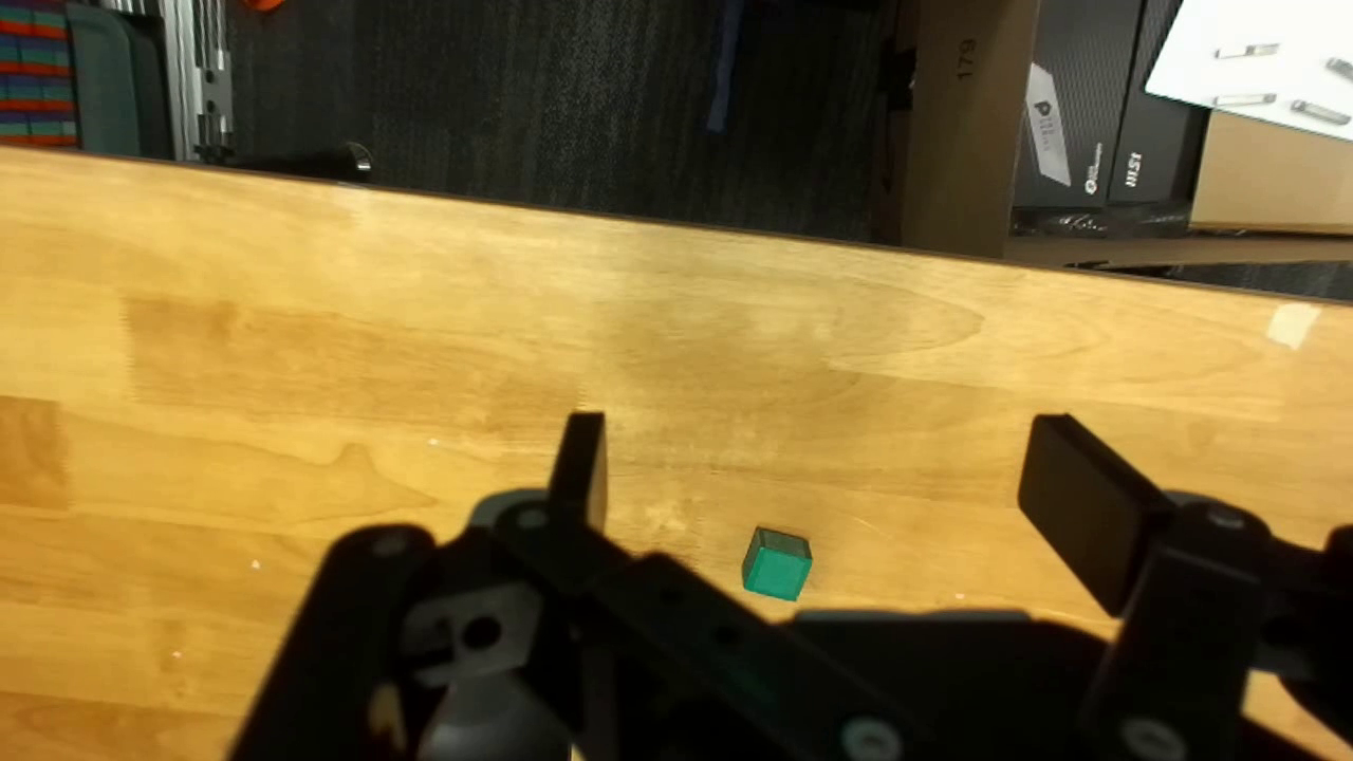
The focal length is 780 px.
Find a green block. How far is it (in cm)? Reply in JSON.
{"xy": [778, 572], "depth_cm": 47.9}
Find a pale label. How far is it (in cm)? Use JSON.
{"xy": [1049, 128], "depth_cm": 97.4}
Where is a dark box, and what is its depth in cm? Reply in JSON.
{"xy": [1099, 75], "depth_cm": 95.3}
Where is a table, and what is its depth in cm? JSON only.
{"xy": [316, 370], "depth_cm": 46.6}
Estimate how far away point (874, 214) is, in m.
1.120
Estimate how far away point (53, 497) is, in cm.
49.8
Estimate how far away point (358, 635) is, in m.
0.088
